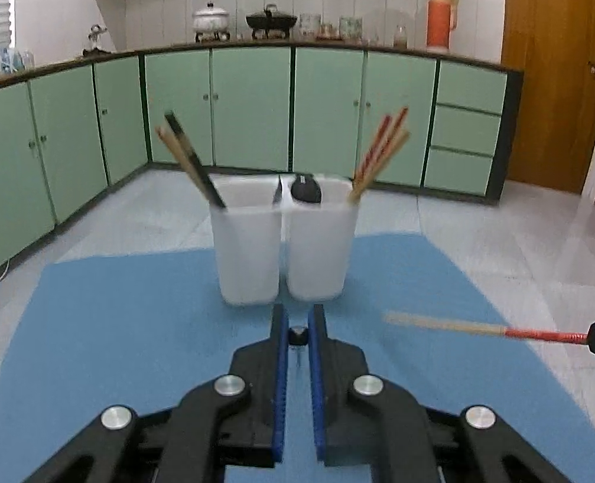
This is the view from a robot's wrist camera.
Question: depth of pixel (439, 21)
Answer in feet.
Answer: 4.9 feet

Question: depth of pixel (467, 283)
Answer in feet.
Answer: 1.5 feet

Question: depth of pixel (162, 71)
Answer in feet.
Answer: 6.1 feet

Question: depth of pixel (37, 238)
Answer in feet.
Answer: 4.4 feet

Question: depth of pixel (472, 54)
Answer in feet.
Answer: 6.2 feet

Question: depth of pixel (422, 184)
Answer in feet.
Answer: 6.2 feet

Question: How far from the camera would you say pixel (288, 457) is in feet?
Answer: 0.8 feet

